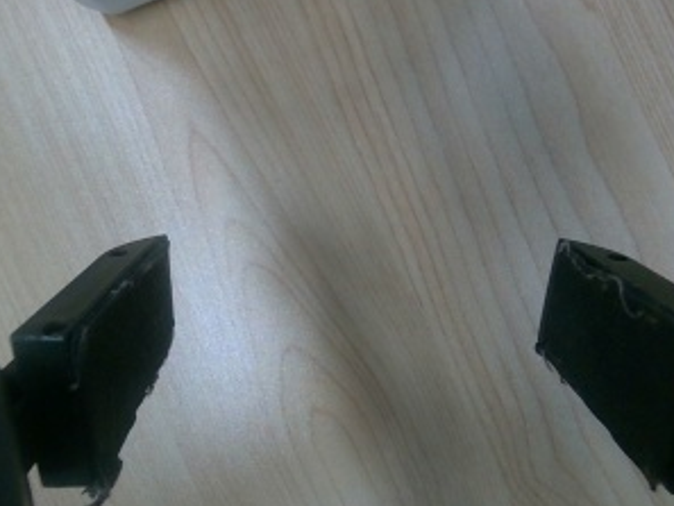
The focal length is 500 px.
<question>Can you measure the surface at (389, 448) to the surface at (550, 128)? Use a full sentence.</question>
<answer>The 3D distance between the surface at (389, 448) and the surface at (550, 128) comes to 11.2 cm.</answer>
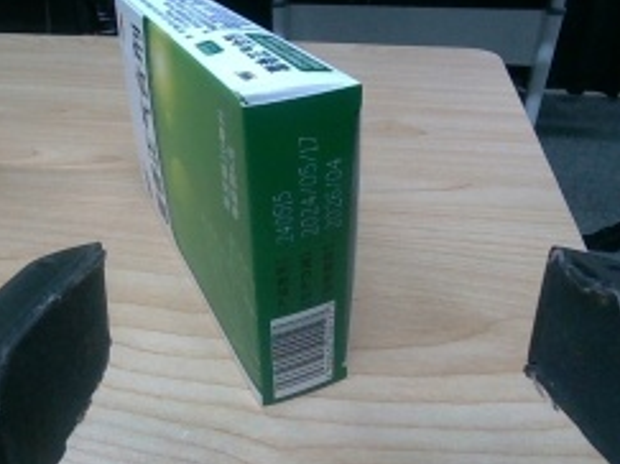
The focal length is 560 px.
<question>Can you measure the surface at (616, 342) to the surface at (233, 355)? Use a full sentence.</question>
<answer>The 3D distance between the surface at (616, 342) and the surface at (233, 355) comes to 12.0 cm.</answer>
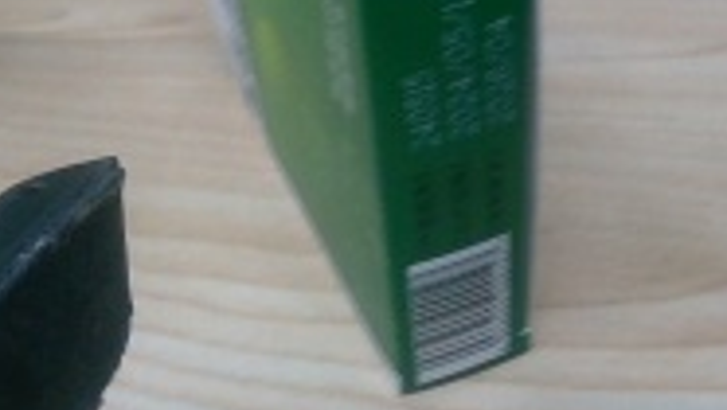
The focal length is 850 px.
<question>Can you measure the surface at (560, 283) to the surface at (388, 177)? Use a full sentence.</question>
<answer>The 3D distance between the surface at (560, 283) and the surface at (388, 177) comes to 7.0 cm.</answer>
